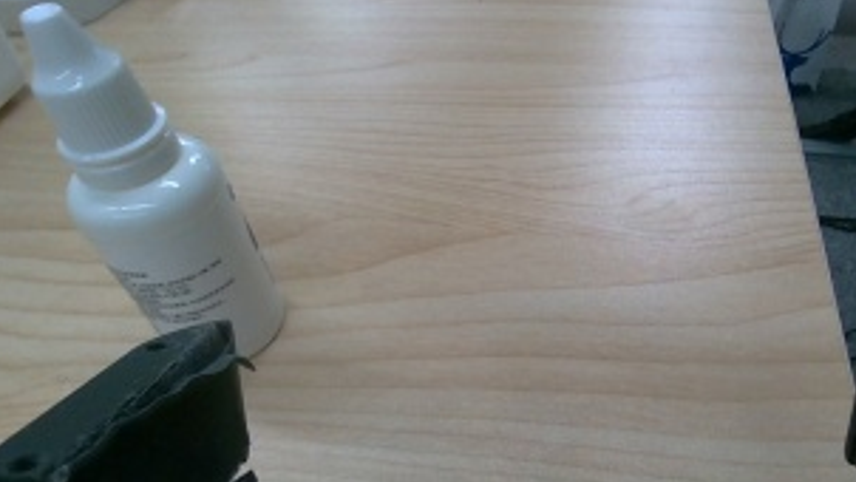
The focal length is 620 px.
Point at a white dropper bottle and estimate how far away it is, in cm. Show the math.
Position in the image: (165, 199)
Edge pixels: (81, 225), (198, 140)
Apparent span = √((198 − 81)² + (225 − 140)²) = 145 px
True span ≈ 2.8 cm
Distance = focal length × true span ÷ apparent span = 620 × 2.8 ÷ 145 = 12.0 cm
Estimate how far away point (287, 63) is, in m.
0.256
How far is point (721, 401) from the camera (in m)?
0.139
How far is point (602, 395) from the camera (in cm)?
14.2
